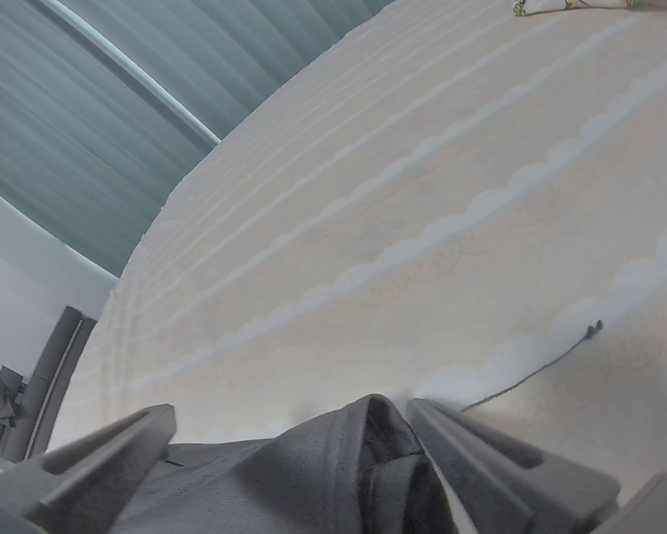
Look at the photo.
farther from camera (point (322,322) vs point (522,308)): Point (322,322).
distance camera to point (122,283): 65 centimeters.
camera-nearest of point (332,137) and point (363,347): Point (363,347).
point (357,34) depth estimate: 72 centimeters.
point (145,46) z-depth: 89 centimeters.
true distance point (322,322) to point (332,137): 24 centimeters.
